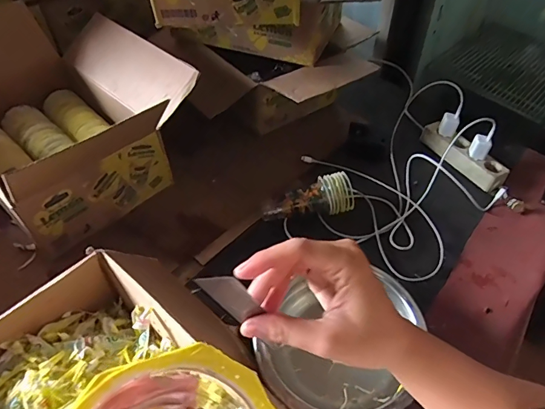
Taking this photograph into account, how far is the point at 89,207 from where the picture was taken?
69.0cm

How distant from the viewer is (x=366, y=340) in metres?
0.246

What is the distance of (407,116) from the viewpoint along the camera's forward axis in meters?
0.943

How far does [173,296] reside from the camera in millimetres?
564

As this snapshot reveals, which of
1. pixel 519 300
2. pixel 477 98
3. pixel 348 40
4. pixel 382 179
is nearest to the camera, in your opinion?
pixel 519 300

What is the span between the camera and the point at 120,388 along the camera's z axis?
0.149 m

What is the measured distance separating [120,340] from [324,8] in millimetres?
665

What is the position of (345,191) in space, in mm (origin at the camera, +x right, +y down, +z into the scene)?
(133, -24, 730)

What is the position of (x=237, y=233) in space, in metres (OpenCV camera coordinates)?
(-0.059, 0.050, 0.728)

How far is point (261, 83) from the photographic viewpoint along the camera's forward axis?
0.806 meters

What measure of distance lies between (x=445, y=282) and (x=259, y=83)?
50.8cm

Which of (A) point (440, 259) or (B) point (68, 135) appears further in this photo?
(B) point (68, 135)

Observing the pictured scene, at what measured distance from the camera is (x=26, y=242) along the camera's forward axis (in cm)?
71.5

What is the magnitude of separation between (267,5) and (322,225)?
389 mm

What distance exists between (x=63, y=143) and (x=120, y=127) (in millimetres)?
204

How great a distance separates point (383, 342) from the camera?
25.0 cm

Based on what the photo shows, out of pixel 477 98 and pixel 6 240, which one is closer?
pixel 6 240

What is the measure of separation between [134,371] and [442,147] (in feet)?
2.819

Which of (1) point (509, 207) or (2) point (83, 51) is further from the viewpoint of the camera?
(2) point (83, 51)

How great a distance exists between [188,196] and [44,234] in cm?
23.4

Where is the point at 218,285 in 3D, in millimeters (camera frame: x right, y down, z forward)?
(-87, 133, 692)

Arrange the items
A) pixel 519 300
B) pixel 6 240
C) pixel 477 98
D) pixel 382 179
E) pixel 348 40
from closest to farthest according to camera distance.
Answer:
pixel 519 300 < pixel 6 240 < pixel 382 179 < pixel 348 40 < pixel 477 98

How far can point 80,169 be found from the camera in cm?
64.9
